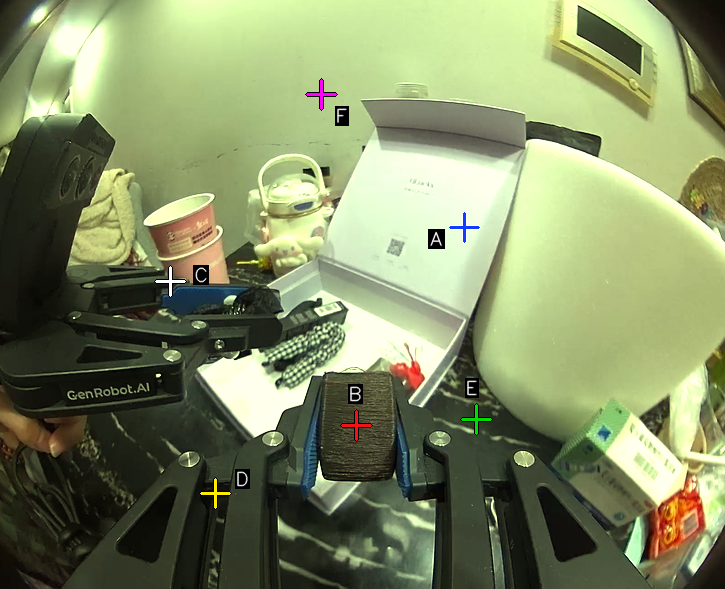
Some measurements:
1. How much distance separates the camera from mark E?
24.7cm
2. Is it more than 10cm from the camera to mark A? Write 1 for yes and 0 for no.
1
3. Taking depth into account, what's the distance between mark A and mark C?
28.3cm
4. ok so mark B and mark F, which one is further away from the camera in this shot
mark F
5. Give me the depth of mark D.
5.8cm
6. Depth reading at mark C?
14.1cm
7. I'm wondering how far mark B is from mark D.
5.1cm
